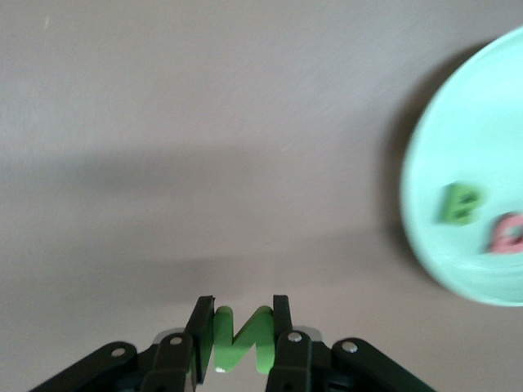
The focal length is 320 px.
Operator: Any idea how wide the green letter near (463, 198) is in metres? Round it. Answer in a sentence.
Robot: The green letter near (463, 198) has a width of 0.02 m.
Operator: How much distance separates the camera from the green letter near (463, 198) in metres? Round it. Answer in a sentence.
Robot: From where the picture was taken, the green letter near (463, 198) is about 0.23 m away.
